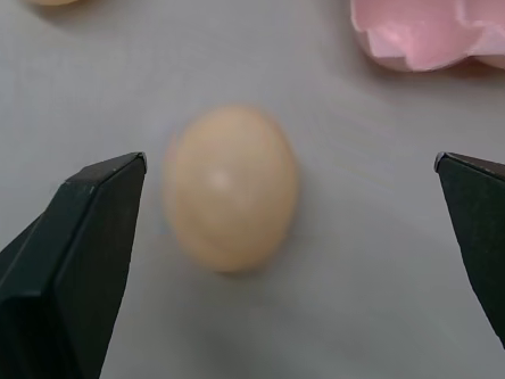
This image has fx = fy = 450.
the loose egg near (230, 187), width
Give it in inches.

1.5

